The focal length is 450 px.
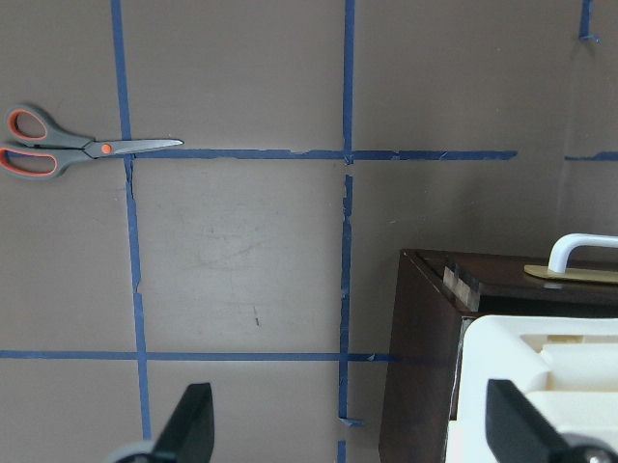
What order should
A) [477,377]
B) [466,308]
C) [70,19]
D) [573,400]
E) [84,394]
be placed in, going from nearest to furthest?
1. [573,400]
2. [477,377]
3. [466,308]
4. [70,19]
5. [84,394]

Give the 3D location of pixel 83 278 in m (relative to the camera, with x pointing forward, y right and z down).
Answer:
(0.516, -0.263, 0.052)

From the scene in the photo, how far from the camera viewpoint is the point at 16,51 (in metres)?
0.467

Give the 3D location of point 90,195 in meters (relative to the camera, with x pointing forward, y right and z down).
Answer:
(0.497, -0.246, -0.042)

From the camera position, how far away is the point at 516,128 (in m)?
0.483

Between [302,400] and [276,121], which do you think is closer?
[276,121]

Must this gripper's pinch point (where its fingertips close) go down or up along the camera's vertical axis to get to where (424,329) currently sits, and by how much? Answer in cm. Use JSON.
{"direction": "down", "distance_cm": 2.7}

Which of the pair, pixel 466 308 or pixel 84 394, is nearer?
pixel 466 308

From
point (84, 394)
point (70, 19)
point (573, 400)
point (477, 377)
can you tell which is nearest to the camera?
point (573, 400)

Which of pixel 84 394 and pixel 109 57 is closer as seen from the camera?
pixel 109 57

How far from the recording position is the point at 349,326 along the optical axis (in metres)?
0.527

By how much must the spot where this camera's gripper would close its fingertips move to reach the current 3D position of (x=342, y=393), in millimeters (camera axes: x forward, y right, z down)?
(384, 25, 137)

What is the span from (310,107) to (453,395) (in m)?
0.315

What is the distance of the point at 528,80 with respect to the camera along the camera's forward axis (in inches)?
18.64

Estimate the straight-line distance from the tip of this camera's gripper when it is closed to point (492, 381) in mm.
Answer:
50

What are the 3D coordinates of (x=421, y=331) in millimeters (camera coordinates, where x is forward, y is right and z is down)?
(402, 99, 88)

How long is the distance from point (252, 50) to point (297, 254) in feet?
0.734

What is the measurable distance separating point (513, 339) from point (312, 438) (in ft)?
1.185

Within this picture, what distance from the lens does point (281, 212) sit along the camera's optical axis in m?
0.501

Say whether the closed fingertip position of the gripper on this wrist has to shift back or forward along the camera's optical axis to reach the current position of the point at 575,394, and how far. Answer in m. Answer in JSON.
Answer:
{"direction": "forward", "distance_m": 0.079}

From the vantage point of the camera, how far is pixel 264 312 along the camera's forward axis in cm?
52.4

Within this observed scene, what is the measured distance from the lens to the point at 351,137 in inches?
19.08

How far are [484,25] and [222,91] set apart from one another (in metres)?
0.281

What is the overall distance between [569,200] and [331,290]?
0.933ft

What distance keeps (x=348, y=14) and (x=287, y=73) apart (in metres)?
0.086

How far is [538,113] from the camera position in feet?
1.575

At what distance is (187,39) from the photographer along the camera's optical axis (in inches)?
18.31
